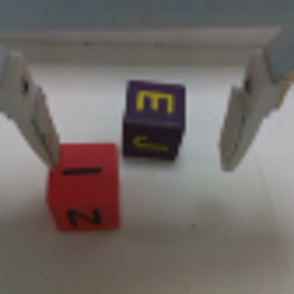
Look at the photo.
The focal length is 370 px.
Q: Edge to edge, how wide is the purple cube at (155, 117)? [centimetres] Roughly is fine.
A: Looks like 3 cm.
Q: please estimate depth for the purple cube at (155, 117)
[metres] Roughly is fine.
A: About 0.20 m from the camera.
